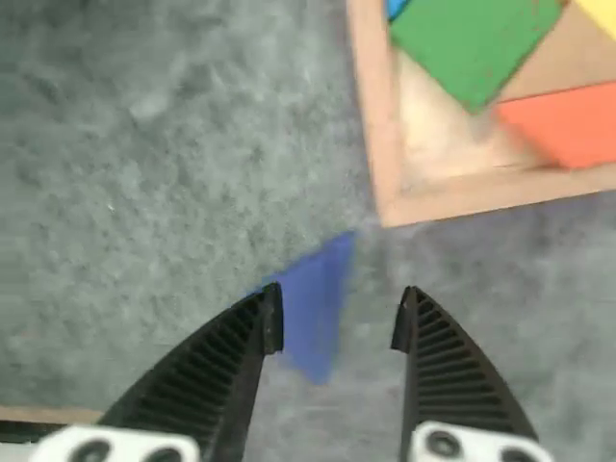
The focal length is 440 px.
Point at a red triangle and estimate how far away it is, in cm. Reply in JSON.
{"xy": [570, 124], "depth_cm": 13.8}
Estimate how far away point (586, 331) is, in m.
0.18
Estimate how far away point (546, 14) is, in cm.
12.6
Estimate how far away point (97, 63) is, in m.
0.14
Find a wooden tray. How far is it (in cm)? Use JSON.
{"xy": [444, 163], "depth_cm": 14.9}
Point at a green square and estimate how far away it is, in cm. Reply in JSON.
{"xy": [472, 43], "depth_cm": 12.7}
